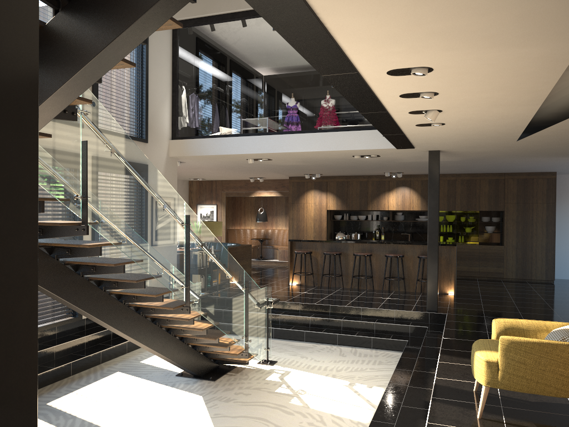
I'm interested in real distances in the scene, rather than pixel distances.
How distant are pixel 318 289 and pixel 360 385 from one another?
433 cm

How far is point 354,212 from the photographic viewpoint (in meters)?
14.5

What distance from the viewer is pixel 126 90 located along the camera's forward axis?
8648mm

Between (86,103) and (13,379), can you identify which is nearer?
(13,379)

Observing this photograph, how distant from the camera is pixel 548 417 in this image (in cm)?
394

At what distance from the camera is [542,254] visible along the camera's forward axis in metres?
12.1

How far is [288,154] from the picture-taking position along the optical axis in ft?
29.7

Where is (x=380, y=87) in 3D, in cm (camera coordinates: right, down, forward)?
(82, -114, 422)

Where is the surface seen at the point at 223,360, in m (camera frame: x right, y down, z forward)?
(-0.85, 1.95, 6.86)

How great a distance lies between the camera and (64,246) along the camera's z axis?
13.5ft

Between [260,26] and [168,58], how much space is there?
2230 centimetres

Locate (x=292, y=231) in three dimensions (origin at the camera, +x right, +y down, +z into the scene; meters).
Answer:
(0.22, 0.33, 14.30)

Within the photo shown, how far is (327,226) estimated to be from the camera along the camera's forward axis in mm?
14054

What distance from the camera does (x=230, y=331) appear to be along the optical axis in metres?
6.07

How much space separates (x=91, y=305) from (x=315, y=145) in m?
5.03

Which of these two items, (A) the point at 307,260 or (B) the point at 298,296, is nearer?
(B) the point at 298,296

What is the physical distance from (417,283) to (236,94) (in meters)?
26.6

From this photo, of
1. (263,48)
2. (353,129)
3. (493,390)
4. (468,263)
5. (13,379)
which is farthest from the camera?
(263,48)

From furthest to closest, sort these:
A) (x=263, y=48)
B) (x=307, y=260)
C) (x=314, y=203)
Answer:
(x=263, y=48), (x=314, y=203), (x=307, y=260)

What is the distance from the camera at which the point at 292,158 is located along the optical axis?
9.67 m

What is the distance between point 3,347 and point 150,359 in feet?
22.1

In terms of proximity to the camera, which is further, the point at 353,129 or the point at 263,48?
the point at 263,48

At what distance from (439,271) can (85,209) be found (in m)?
8.06
